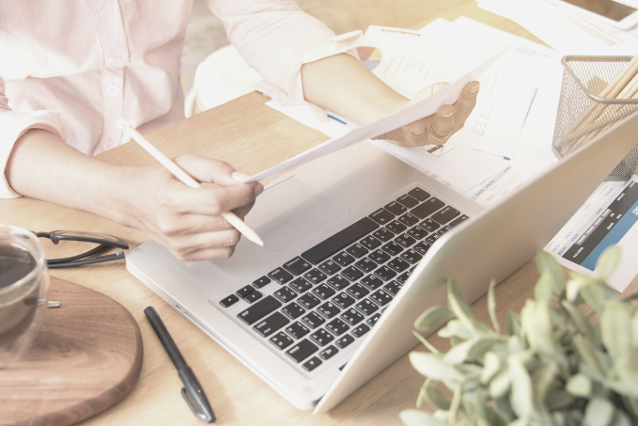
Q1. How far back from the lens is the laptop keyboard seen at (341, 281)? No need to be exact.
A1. Around 76 cm.

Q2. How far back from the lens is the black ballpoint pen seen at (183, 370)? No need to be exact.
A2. Around 69 cm.

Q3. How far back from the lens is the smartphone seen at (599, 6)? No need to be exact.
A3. Around 127 cm.

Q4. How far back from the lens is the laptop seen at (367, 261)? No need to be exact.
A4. Around 78 cm.

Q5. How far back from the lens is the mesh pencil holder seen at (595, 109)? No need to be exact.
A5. Around 90 cm.

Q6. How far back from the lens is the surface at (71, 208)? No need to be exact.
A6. Around 84 cm.

